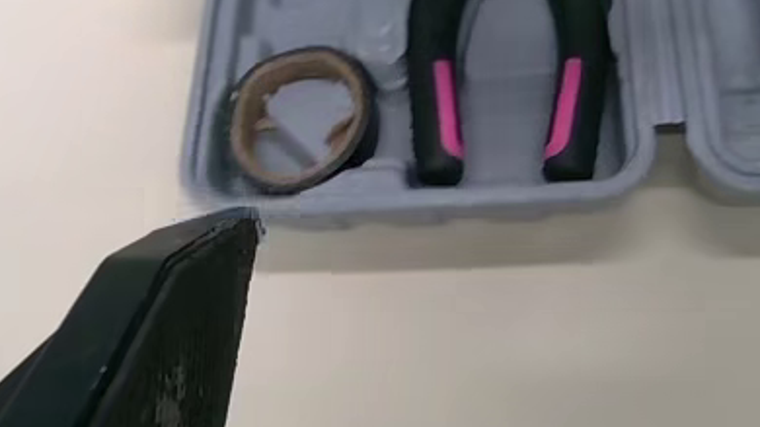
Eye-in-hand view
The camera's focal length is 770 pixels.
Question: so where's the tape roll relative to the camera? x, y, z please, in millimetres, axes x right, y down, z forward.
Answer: (-27, -5, 200)

